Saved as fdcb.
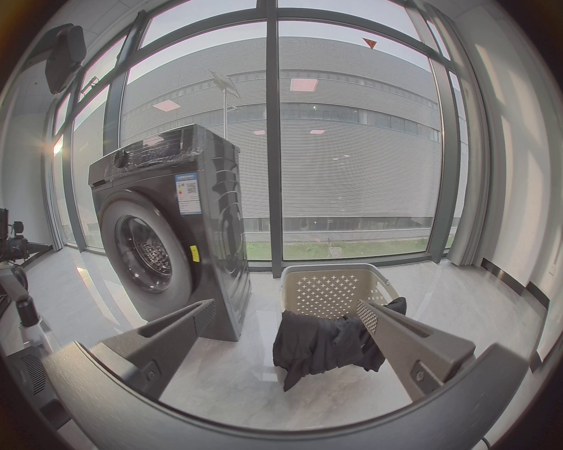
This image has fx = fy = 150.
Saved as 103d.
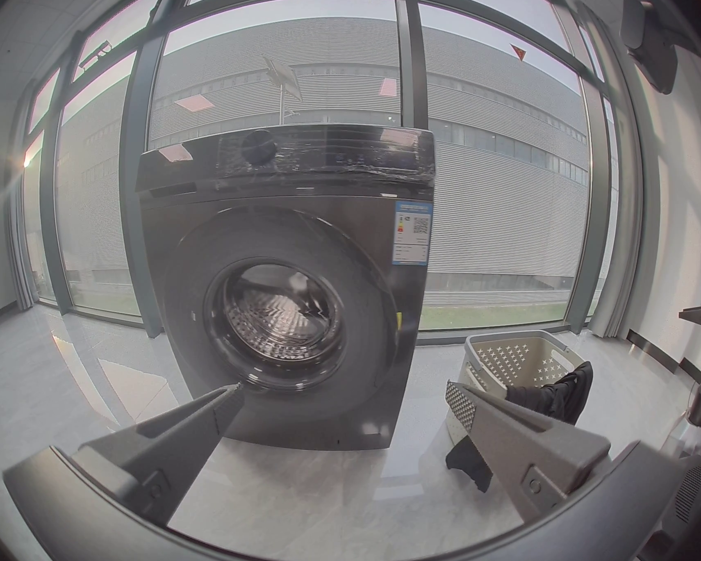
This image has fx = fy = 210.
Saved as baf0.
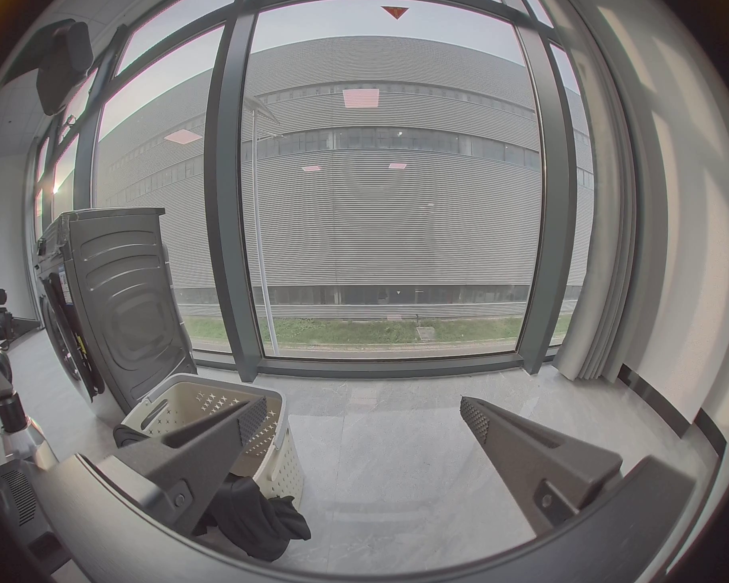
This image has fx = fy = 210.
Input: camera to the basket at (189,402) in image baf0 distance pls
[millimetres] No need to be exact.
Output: 434 mm
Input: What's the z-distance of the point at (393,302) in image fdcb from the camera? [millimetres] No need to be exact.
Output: 357 mm
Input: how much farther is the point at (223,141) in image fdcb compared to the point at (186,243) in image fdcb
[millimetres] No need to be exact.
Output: 80 mm
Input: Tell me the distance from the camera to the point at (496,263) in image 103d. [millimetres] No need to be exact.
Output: 1097 mm
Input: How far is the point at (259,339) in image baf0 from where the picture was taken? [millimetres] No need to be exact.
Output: 985 mm
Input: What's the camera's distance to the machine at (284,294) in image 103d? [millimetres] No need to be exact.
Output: 400 mm
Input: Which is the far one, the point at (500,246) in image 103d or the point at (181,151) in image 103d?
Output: the point at (500,246) in image 103d
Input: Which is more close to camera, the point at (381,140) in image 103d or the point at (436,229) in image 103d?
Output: the point at (381,140) in image 103d
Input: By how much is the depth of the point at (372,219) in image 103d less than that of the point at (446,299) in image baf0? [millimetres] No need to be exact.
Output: 597 mm
